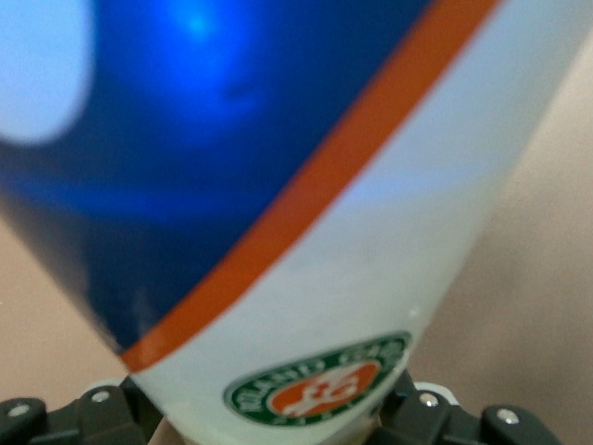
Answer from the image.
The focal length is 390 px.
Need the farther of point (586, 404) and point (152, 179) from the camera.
point (586, 404)
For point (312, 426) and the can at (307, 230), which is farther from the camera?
point (312, 426)
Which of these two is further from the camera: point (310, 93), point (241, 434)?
point (241, 434)
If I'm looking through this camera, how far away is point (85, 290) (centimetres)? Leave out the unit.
10
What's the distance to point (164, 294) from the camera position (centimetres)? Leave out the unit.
9
